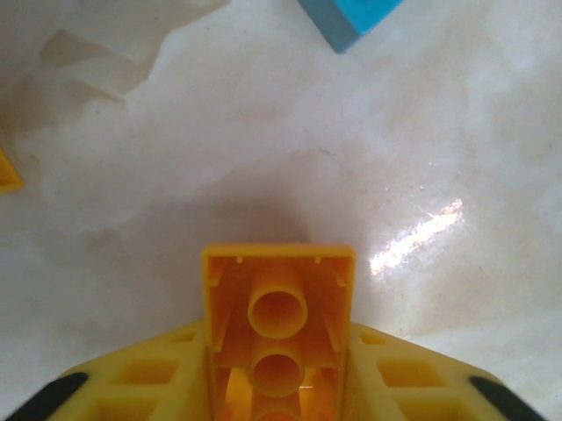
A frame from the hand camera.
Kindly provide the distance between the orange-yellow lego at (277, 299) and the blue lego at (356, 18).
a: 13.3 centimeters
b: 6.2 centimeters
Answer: b
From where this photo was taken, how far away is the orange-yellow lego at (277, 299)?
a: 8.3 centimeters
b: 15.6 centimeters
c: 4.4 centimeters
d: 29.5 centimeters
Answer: a
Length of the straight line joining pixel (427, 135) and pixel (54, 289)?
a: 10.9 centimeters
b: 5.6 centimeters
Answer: a
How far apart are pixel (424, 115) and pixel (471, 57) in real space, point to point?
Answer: 1.7 centimeters
